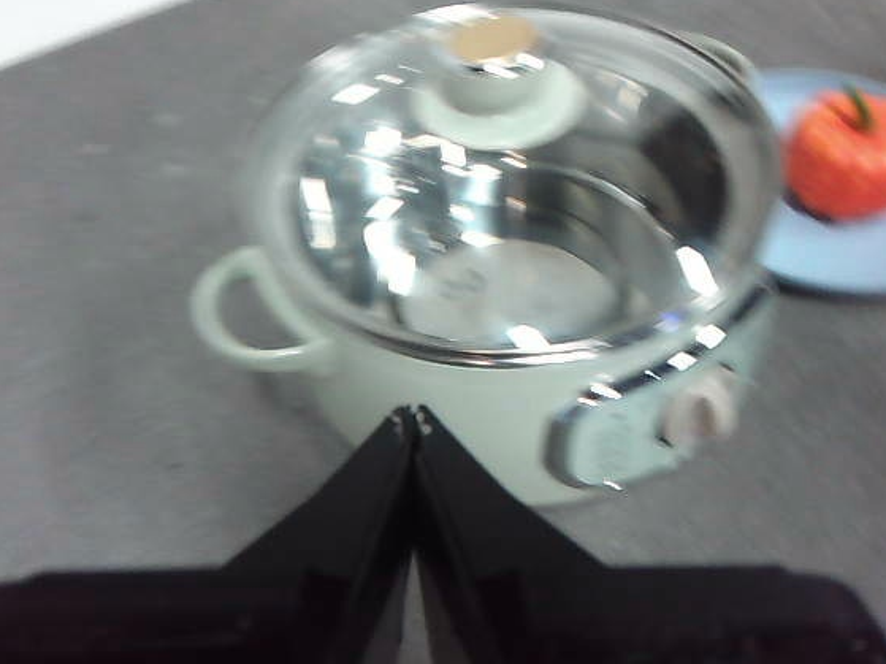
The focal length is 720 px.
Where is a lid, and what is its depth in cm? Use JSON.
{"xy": [514, 187], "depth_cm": 43.3}
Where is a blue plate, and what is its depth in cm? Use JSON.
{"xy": [840, 259], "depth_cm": 43.5}
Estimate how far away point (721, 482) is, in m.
0.363
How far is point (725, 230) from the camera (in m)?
0.300
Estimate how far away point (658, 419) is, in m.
0.288
